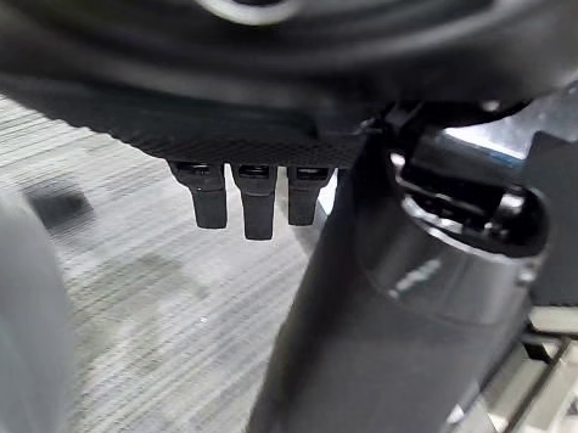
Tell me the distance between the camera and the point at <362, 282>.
The point at <362, 282> sits about 6.1 cm away.
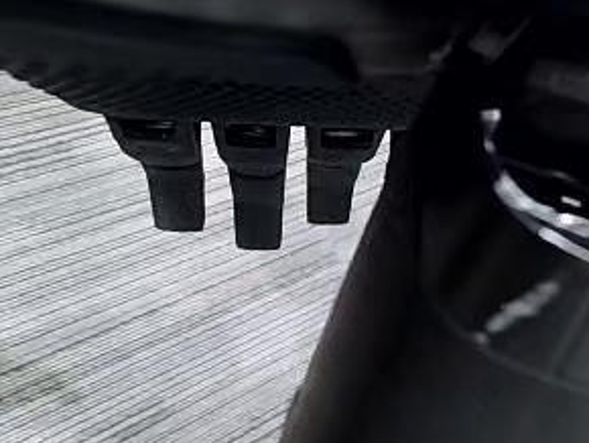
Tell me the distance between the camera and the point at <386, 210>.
The point at <386, 210> sits about 6.9 cm away.
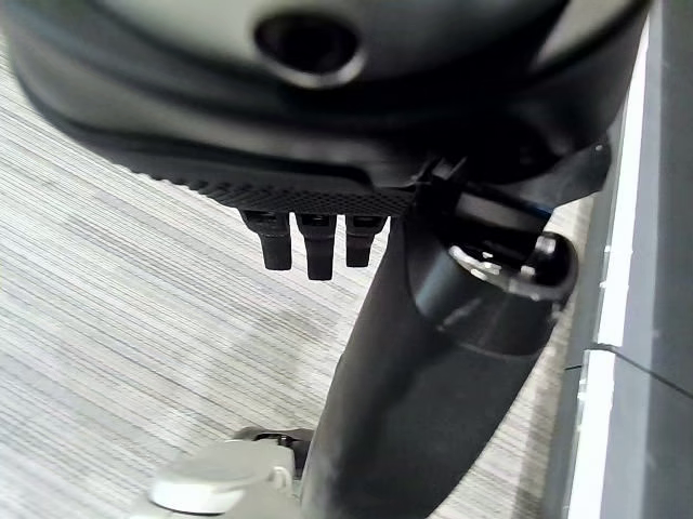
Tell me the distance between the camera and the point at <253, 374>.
The point at <253, 374> sits about 54.6 cm away.
